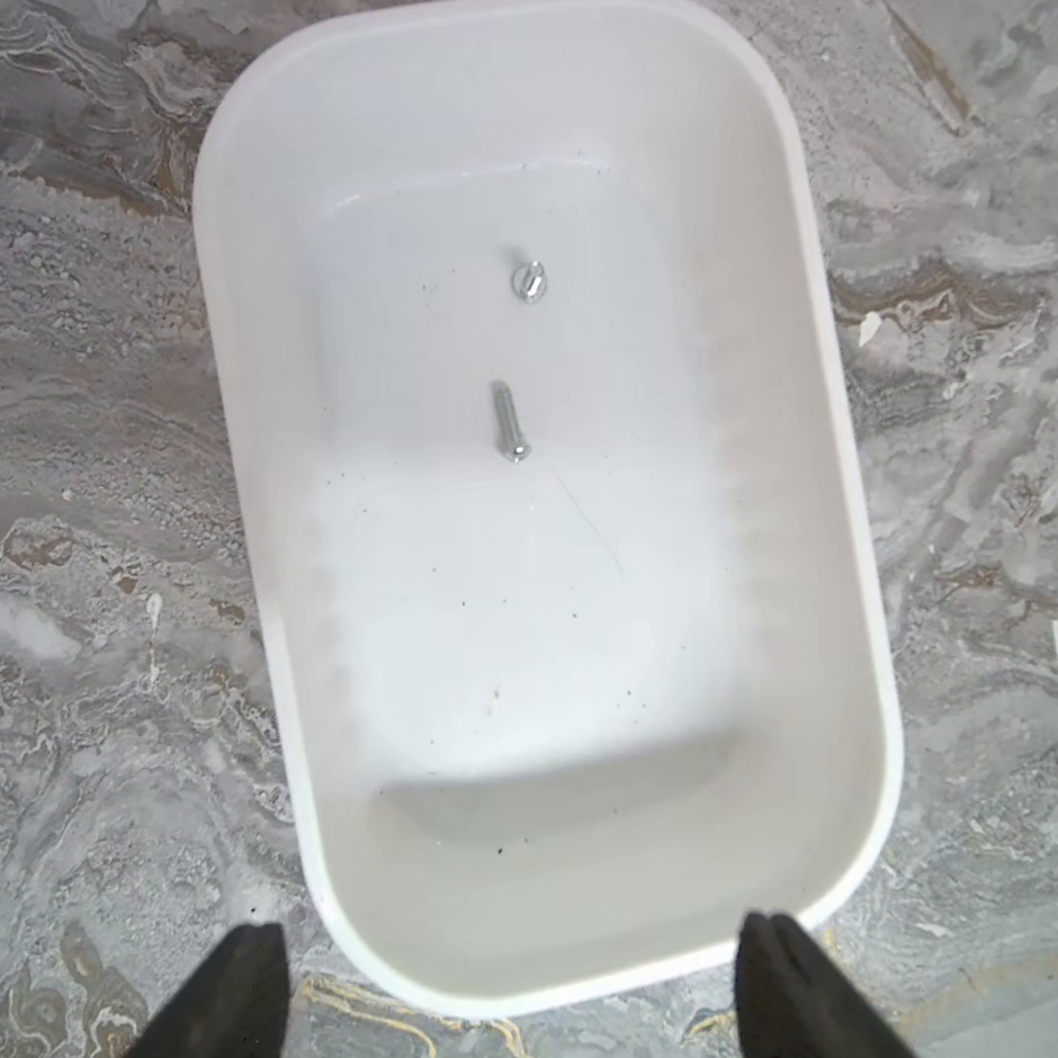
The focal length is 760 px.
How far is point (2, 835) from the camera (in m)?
0.238
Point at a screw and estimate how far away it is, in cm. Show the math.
Position in the image: (503, 400)
Edges: (494, 383), (519, 461)
Apparent size = √((519 - 494)² + (461 - 383)²) = 82 px
Actual size ≈ 2.6 cm
Depth = focal length · actual size / apparent size = 760 · 2.6 / 82 = 24.1 cm
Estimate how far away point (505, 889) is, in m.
0.236
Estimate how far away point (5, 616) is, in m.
0.239
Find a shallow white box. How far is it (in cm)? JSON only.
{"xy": [579, 657], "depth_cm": 25.6}
